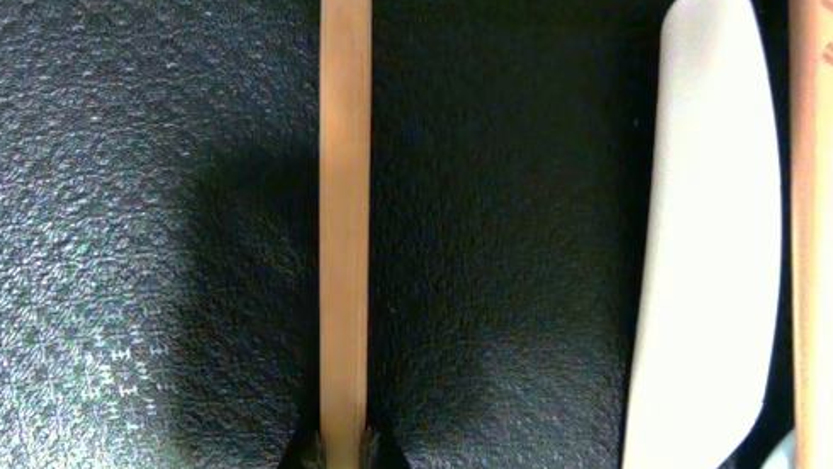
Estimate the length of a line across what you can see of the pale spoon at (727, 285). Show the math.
Actual size ≈ 2.4 cm
Endpoints: (644, 278), (779, 290)
Size in the image = √((779 − 644)² + (290 − 278)²) = 136 px
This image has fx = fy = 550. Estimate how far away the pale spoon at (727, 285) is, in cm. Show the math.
Depth = focal length × actual size / size in the image = 550 × 2.4 / 136 = 9.7 cm
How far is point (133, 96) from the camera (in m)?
0.085
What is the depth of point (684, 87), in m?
0.085
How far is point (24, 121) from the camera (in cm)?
8.5
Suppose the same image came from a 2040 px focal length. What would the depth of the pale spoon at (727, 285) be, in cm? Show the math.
Depth = focal length × actual size / size in the image = 2040 × 2.4 / 136 = 36.0 cm
